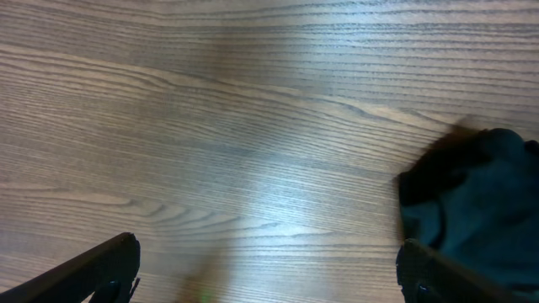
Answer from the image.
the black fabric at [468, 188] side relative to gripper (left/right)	Right
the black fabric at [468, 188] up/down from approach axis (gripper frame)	87 mm down
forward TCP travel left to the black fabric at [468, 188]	167 mm
